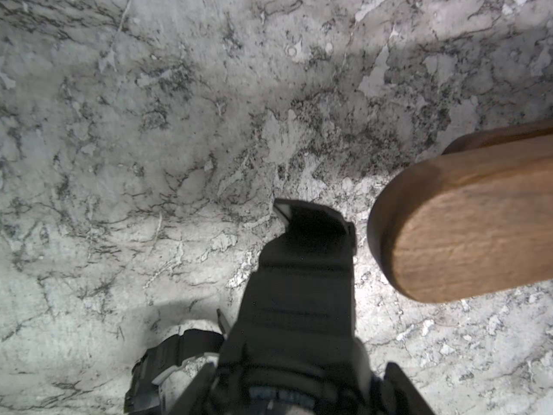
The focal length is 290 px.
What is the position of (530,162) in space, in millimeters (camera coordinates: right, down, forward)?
(78, -13, 84)

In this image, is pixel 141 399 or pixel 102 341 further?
pixel 102 341

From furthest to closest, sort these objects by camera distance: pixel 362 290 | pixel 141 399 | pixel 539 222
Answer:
pixel 362 290
pixel 141 399
pixel 539 222

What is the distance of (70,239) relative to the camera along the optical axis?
173 mm

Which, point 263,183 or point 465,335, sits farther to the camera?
point 465,335

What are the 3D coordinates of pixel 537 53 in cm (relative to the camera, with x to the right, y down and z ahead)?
(14.9, -8.3, 15.7)

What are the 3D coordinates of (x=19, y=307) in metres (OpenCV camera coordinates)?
(-0.152, 0.056, 0.181)

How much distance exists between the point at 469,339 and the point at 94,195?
254 millimetres

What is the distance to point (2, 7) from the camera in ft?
0.494

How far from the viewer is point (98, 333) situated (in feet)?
0.605

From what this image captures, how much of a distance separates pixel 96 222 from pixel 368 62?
6.86 inches

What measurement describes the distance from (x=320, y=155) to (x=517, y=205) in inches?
3.84

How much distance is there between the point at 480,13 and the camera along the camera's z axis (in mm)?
153

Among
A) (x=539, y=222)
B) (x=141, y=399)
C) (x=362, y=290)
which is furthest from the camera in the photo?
(x=362, y=290)

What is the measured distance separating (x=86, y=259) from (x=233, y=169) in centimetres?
10.0

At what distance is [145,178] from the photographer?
0.167 m

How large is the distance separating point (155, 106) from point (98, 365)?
155mm

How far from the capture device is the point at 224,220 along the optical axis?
0.173m

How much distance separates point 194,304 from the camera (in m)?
0.182

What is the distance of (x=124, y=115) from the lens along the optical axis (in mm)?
161

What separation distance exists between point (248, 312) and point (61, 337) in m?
0.167

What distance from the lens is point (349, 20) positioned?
0.153 m

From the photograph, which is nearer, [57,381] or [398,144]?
[398,144]
